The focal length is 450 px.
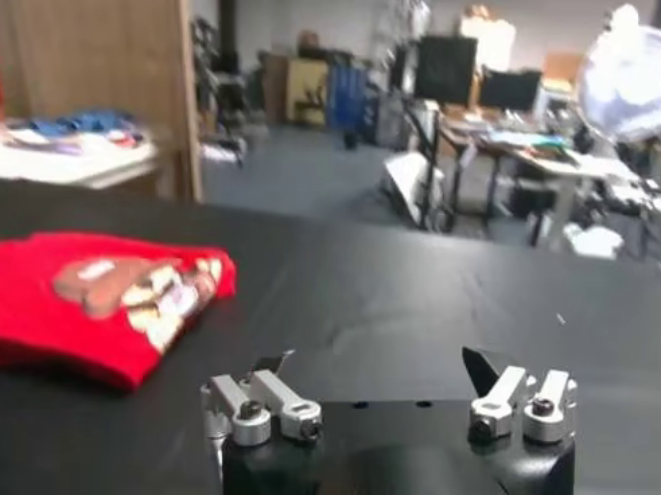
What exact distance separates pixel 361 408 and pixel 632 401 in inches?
13.80

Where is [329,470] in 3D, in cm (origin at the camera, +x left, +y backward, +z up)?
(0.0, -13.1, -6.6)

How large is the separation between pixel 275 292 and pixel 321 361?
142 mm

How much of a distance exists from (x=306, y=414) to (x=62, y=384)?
1.026ft

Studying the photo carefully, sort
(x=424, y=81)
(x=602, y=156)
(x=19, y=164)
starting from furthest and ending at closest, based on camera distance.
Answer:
(x=424, y=81) → (x=602, y=156) → (x=19, y=164)

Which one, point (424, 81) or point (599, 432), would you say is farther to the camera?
point (424, 81)

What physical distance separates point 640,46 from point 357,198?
8.875 ft

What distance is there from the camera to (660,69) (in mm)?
1365

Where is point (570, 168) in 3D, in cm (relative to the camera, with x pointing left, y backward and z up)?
(-84.9, -151.0, 27.9)

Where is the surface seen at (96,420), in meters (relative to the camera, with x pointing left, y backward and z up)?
(0.174, -0.340, -0.129)

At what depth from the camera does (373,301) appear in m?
0.523

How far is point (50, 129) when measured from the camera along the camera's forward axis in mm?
1164

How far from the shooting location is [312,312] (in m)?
0.498

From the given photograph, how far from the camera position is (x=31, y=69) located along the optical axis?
5.051 ft

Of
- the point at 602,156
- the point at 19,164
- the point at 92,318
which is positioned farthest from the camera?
the point at 602,156

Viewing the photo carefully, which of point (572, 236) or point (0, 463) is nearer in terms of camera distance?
point (0, 463)

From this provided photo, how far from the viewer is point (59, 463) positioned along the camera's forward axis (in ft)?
0.995

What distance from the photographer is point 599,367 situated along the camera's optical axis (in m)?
0.425

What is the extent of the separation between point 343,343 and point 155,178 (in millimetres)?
1146

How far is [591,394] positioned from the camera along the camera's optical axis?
38.5 cm

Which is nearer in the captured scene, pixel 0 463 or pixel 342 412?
pixel 342 412

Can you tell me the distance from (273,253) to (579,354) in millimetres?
407

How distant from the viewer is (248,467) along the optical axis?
0.134 metres
